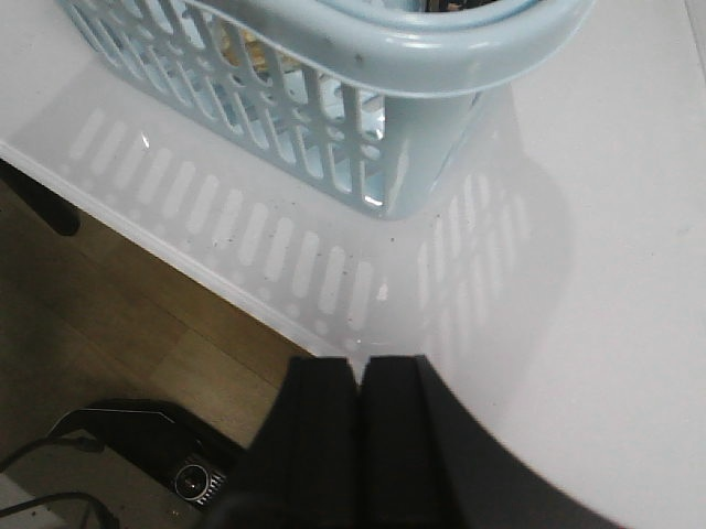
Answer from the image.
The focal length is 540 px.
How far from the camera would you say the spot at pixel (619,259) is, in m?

I'd estimate 0.33 meters.

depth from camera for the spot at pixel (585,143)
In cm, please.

It's roughly 36 centimeters from the lens.

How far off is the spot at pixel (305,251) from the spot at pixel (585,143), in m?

Around 0.20 meters.

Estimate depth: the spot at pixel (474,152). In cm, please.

36 centimeters, roughly.

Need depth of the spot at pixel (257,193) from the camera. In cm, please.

35 centimeters or so.

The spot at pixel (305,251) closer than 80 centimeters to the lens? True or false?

true

